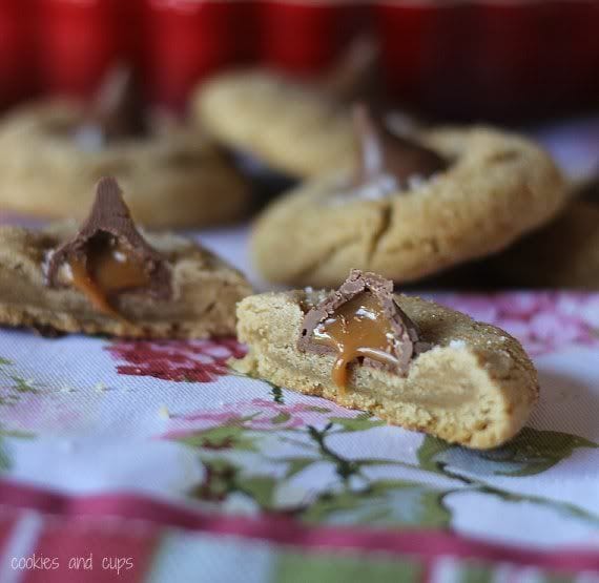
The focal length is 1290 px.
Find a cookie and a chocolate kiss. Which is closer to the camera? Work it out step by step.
Cookie: pixel (409, 207), depth ≈ 27.0 cm
Chocolate kiss: pixel (390, 313), depth ≈ 21.9 cm
Depths: 21.9 < 27.0
Closer: chocolate kiss
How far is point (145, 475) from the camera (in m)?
0.197
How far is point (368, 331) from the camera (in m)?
0.222
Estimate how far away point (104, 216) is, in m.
0.242
